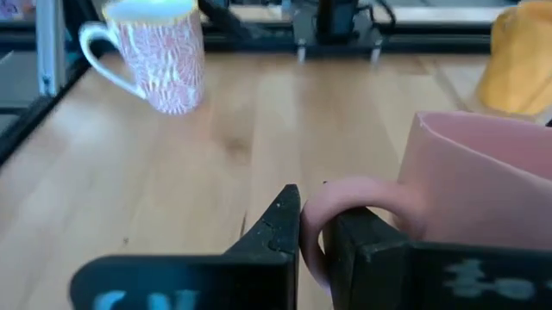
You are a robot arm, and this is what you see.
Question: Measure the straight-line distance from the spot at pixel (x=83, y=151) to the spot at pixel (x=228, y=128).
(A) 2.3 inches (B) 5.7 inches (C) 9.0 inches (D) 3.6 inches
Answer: B

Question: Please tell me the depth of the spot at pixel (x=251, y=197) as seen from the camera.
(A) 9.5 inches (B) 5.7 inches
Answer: A

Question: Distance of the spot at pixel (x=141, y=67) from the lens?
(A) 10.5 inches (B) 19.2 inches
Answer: A

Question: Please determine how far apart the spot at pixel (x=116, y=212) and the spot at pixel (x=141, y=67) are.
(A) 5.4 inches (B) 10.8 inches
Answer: A

